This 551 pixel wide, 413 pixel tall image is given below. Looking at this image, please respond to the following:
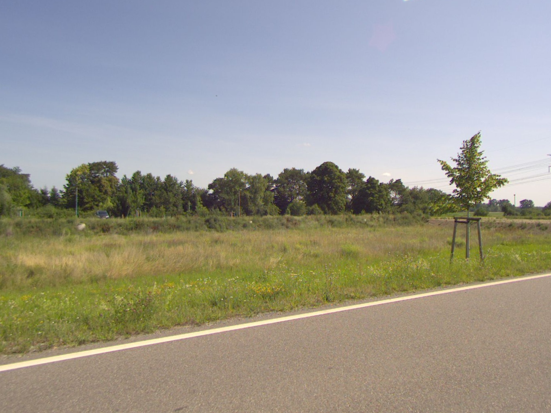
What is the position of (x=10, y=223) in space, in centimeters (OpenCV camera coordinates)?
(-2921, 183, 4215)

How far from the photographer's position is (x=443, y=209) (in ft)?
45.3

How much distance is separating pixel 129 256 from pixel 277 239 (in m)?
15.8

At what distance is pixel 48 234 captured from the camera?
3945 cm

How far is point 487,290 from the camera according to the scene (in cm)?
700

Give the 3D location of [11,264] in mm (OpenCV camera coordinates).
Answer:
(-12914, 2701, 18733)

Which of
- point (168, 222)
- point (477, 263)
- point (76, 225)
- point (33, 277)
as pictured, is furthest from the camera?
point (168, 222)

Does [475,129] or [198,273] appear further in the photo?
[198,273]

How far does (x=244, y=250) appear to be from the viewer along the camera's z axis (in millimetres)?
28443

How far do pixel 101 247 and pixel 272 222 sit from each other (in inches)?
1351

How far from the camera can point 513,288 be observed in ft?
23.9

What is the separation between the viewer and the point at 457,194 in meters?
12.9

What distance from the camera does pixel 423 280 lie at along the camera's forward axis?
7.75m

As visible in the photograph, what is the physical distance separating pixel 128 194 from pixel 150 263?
48339mm

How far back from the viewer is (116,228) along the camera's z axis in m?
47.2

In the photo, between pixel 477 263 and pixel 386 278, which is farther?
pixel 477 263

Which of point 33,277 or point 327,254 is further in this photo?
point 327,254

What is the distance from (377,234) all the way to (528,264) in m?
35.7

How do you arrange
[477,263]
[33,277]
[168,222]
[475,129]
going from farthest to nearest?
[168,222] → [33,277] → [475,129] → [477,263]

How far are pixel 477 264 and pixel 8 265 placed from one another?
1973 centimetres

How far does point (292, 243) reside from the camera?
34.5 metres

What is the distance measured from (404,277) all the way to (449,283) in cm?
81

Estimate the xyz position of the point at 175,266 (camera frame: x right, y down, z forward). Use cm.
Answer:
(-559, 319, 2203)
